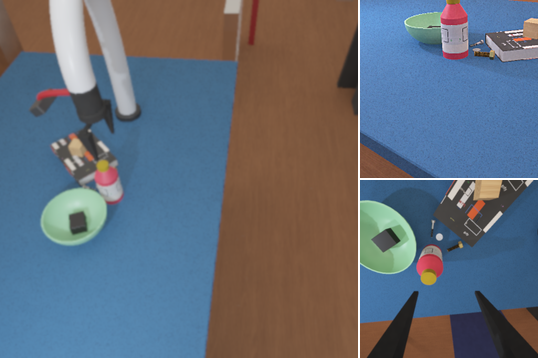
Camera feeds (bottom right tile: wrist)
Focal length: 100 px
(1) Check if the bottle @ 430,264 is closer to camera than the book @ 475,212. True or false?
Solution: True
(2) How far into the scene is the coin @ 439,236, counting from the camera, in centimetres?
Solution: 27.2
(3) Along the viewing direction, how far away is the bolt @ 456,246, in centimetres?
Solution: 28.1
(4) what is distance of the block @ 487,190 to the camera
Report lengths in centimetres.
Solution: 18.4
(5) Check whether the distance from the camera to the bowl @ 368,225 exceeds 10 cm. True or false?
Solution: True
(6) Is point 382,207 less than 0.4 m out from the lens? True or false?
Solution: True
